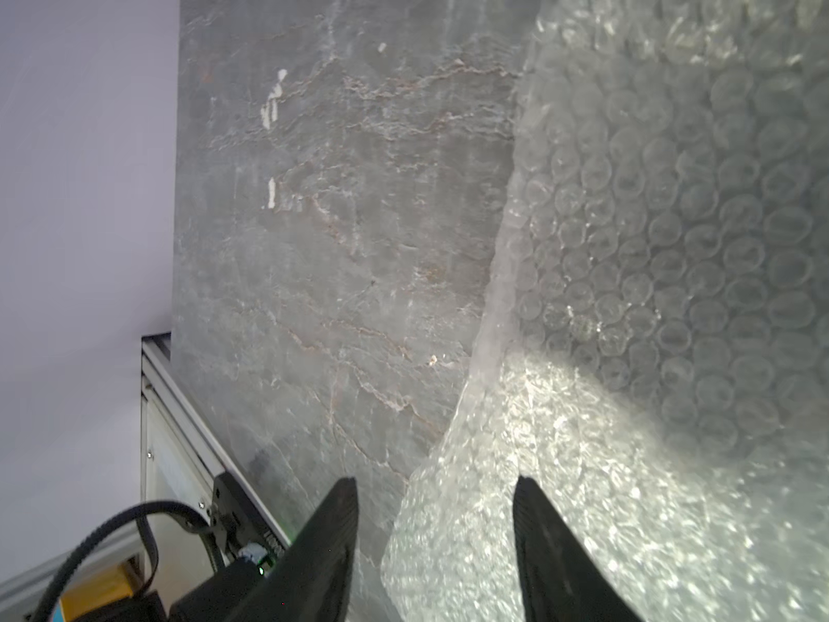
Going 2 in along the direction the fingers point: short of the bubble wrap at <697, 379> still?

nope

